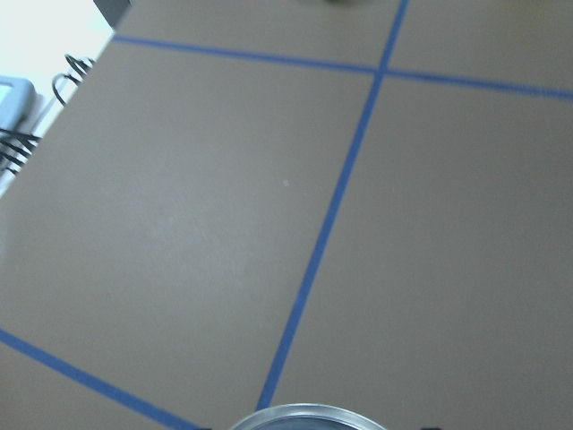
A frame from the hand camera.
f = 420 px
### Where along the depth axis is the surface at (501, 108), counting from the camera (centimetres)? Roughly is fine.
In camera coordinates, the surface at (501, 108) has a depth of 33 centimetres.

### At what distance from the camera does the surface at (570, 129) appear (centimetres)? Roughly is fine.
The distance from the camera to the surface at (570, 129) is 31 centimetres.

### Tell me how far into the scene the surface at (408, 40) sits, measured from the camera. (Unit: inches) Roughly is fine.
The distance between the lens and the surface at (408, 40) is 14 inches.

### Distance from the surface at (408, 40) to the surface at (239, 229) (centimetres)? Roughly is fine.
The surface at (408, 40) lies at a distance from the surface at (239, 229) of about 22 centimetres.

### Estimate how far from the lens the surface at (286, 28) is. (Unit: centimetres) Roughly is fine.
Seen from the camera, the surface at (286, 28) lies at a depth of 40 centimetres.

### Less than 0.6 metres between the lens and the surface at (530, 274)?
Yes.

